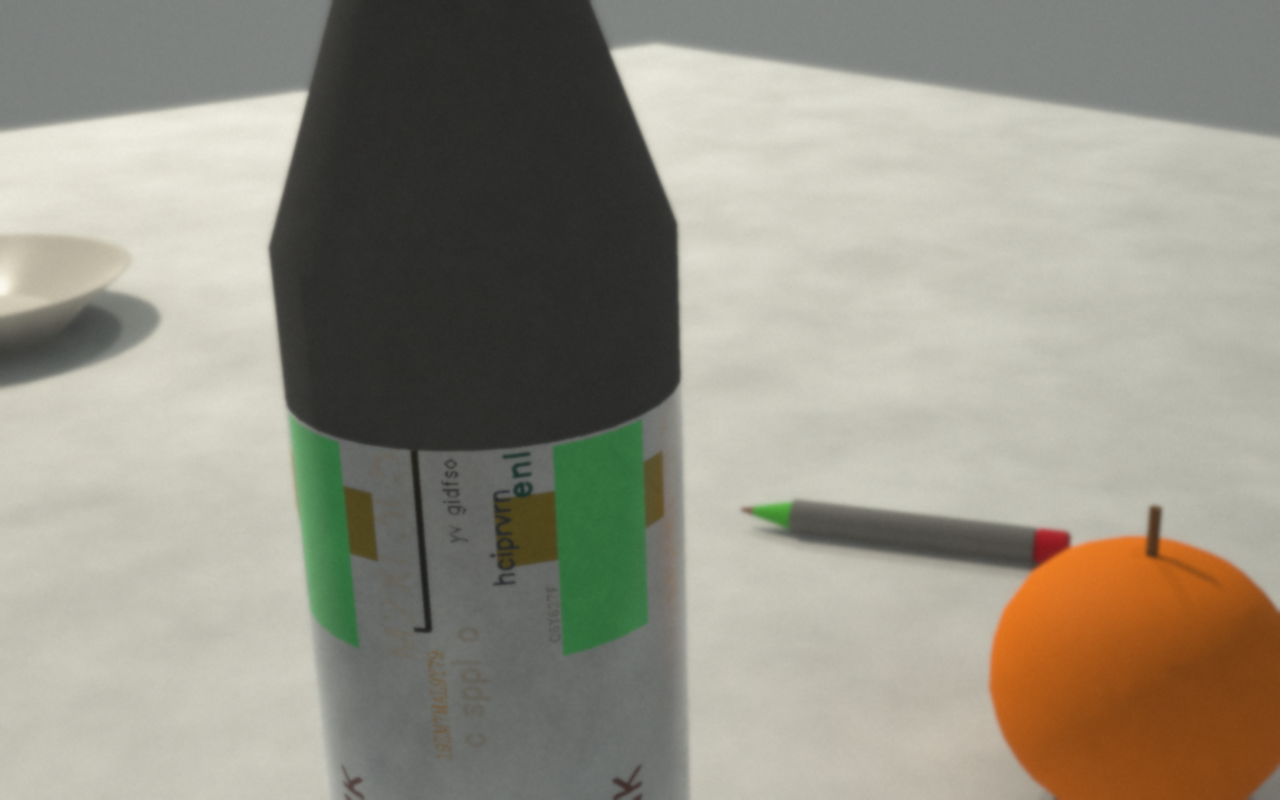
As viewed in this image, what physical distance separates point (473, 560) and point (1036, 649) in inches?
5.35

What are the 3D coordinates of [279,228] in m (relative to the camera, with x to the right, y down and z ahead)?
(-0.051, -0.024, 0.228)

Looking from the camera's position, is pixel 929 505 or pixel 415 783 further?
pixel 929 505

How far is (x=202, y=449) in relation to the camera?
21.20 inches

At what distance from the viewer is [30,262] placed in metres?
0.72

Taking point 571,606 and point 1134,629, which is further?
point 1134,629

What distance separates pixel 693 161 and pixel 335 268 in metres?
0.74

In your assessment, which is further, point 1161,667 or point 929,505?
point 929,505

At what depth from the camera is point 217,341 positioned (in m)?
0.65

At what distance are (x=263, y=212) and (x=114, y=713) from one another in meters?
0.51

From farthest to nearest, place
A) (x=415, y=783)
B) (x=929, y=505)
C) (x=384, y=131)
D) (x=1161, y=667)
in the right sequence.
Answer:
1. (x=929, y=505)
2. (x=1161, y=667)
3. (x=415, y=783)
4. (x=384, y=131)

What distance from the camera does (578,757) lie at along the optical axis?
24.0 centimetres

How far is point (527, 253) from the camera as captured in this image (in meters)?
0.21

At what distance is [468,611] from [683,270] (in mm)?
509

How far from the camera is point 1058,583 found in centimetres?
31.9

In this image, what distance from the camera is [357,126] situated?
0.21m

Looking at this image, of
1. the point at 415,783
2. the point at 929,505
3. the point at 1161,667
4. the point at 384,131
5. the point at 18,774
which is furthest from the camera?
the point at 929,505

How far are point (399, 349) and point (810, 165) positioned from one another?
736 millimetres

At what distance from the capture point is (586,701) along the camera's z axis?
237 millimetres

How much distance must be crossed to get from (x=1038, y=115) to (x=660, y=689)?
2.867 ft

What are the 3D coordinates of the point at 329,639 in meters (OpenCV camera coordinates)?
(-0.046, 0.036, 0.242)

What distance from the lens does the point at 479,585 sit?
22.6cm

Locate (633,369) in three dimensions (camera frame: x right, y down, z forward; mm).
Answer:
(-1, -4, 227)
